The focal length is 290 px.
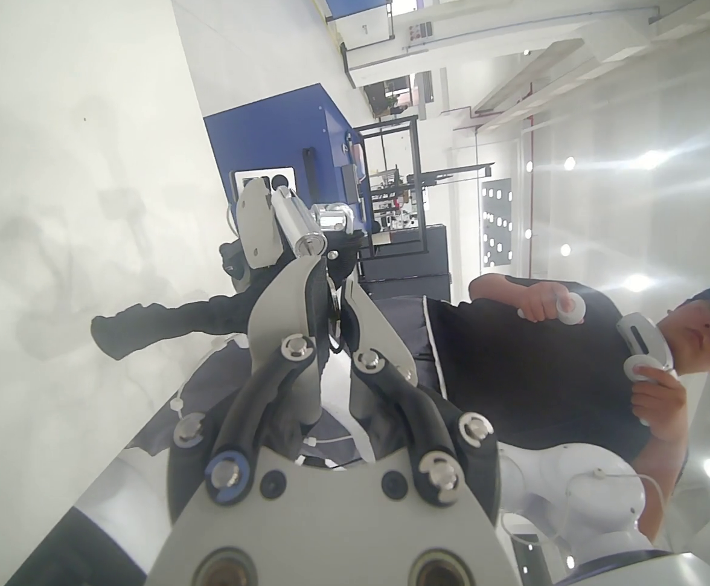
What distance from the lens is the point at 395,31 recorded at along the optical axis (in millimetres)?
4757

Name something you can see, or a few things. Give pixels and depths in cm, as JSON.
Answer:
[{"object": "round keyhole", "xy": [312, 244], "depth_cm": 14.7}, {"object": "key", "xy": [334, 308], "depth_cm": 12.6}]

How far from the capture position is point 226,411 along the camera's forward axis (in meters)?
0.08

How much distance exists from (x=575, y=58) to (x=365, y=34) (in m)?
3.62

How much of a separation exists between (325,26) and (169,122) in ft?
18.57

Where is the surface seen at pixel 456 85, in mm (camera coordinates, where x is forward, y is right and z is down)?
(6050, 2192, -4446)

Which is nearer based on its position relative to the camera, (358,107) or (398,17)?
(398,17)

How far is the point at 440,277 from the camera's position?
182.57 inches

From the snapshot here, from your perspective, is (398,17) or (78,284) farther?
(398,17)

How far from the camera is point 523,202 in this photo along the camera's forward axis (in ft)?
20.81

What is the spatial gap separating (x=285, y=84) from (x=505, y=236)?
17.814ft

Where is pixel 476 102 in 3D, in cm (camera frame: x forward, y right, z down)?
(614.0, 263.9, -411.7)

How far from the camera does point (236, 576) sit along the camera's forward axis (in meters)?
0.05

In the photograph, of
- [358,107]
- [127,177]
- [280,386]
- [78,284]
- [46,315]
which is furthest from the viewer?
[358,107]

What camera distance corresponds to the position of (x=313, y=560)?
0.166 feet

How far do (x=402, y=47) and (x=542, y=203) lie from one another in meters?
4.13

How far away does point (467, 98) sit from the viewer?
6122mm

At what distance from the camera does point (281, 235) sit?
0.561 ft
